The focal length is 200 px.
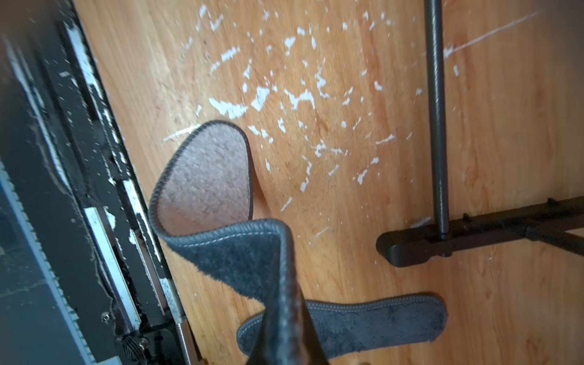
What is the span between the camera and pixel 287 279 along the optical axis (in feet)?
0.211

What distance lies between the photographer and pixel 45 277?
0.231 meters

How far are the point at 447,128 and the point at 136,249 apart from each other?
370 mm

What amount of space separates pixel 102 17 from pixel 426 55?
1.042ft

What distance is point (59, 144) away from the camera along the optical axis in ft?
0.688

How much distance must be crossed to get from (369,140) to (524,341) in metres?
0.335

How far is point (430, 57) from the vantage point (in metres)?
0.200

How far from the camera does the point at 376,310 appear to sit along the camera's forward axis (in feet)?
0.818

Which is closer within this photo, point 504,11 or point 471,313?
point 504,11

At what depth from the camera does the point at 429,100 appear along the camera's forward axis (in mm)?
208

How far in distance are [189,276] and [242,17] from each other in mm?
264

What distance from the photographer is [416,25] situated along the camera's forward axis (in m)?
0.207

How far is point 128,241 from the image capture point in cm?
22.9

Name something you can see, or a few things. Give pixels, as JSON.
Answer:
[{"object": "dark grey insole", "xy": [227, 252]}]

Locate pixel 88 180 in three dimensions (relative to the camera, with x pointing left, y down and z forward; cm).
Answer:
(20.9, 0.3, 21.7)

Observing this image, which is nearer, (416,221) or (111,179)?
(111,179)

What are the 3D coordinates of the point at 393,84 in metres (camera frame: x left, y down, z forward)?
(-0.113, -0.091, 0.215)

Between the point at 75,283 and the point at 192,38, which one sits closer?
the point at 192,38
